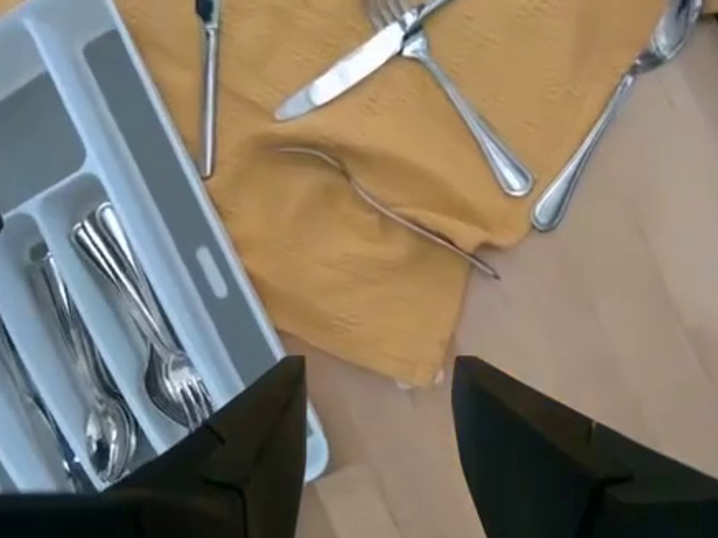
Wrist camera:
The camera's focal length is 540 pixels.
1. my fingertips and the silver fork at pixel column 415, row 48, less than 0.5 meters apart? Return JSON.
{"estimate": true}
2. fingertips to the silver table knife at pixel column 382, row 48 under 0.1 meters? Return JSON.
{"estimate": false}
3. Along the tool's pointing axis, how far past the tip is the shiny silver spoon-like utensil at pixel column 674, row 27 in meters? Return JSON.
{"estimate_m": 0.292}
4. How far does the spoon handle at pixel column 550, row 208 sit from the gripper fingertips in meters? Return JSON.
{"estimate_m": 0.304}
